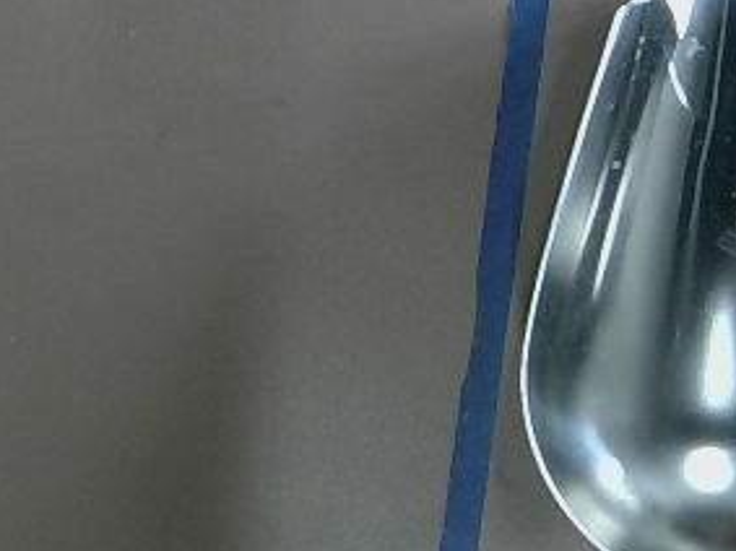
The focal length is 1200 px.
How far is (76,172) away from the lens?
1.042ft

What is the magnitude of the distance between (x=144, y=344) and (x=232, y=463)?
0.040m

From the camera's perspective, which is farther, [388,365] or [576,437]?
[388,365]

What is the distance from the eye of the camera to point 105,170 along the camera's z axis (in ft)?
1.042

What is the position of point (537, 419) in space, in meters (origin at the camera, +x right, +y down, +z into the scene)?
(0.040, 0.034, 0.299)

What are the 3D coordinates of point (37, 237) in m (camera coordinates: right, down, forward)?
(-0.089, -0.010, 0.320)

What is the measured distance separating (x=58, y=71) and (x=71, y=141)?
0.019m

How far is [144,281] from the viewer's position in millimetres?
322

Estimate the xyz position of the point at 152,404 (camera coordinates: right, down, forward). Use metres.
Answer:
(-0.058, 0.035, 0.327)

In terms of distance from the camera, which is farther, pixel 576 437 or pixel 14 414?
pixel 14 414

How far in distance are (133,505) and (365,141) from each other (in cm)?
11.7

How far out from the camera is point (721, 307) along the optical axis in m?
0.306

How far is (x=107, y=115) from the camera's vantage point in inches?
12.42

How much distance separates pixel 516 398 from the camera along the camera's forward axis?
0.329 meters

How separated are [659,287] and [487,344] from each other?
4.8cm

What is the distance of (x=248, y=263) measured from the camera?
32.2 cm

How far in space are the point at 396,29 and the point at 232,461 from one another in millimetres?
124

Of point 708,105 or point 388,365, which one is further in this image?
point 388,365

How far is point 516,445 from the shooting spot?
0.330 metres

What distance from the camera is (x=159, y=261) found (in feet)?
1.055

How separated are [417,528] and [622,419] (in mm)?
64
